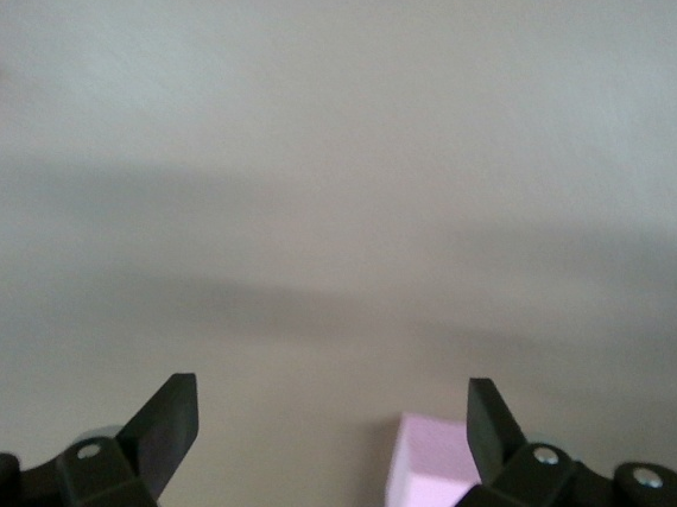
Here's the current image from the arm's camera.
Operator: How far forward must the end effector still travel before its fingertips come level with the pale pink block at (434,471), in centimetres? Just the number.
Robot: 8.7
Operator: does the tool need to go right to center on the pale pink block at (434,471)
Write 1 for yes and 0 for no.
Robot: 1
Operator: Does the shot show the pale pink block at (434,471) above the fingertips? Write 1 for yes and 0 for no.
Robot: 0
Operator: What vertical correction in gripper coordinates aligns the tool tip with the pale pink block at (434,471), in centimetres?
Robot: 8.4 down
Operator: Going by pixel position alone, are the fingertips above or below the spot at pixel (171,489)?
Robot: above
